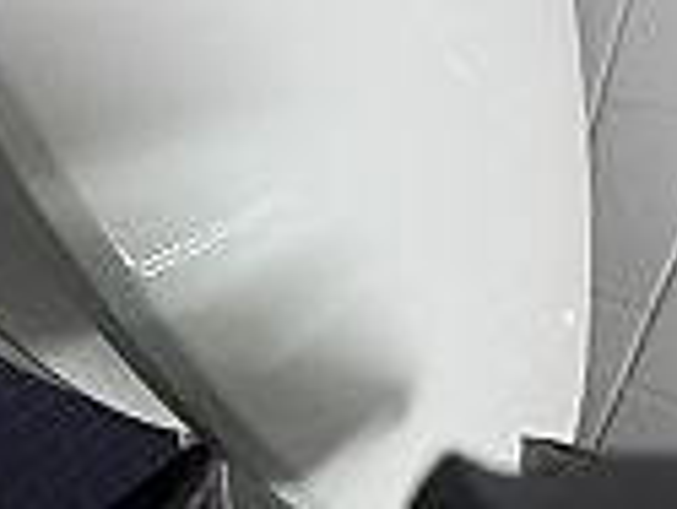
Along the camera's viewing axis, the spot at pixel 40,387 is 66.7 cm out.
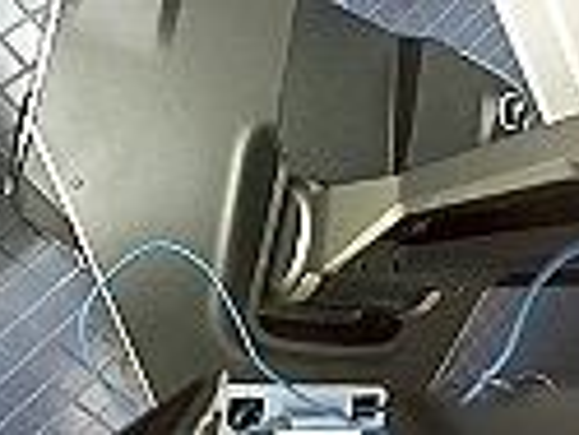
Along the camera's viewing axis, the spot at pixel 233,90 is 43.9 cm out.
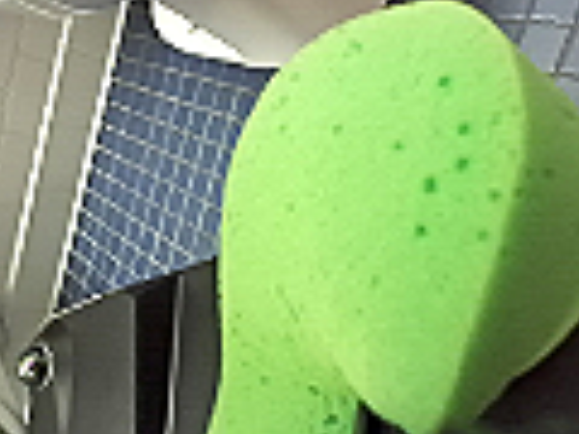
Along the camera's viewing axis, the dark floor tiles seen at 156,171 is 87.1 cm out.
